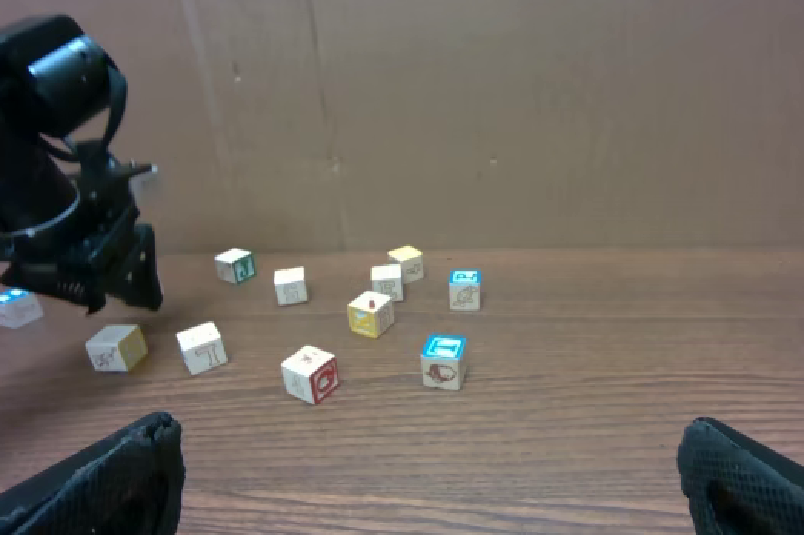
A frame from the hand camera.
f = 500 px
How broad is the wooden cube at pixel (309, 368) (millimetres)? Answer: 44
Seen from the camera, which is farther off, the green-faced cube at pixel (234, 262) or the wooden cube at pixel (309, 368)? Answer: green-faced cube
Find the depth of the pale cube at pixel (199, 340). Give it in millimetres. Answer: 424
